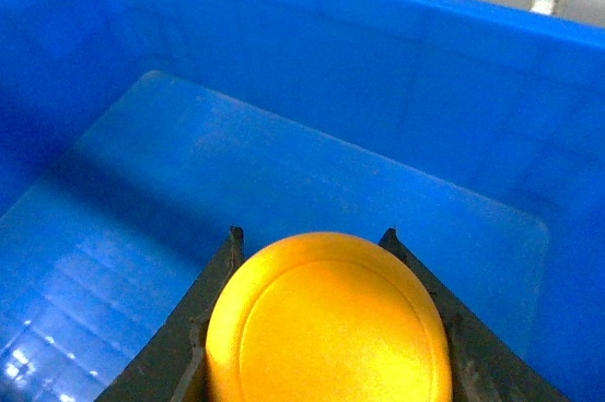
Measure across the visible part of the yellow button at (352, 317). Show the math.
Actual size: about 3.7 cm
Edge pixels: (210, 317), (440, 317)
Apparent size = 440 - 210 = 230 px
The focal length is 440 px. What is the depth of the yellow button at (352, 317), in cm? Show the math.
Distance = focal length * actual size / apparent size = 440 * 3.7 / 230 = 7.1 cm
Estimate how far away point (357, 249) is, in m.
0.07
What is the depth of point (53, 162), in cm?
39.5
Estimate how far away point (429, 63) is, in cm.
27.0
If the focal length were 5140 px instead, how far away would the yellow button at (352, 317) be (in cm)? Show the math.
Distance = focal length * actual size / apparent size = 5140 * 3.7 / 230 = 82.7 cm
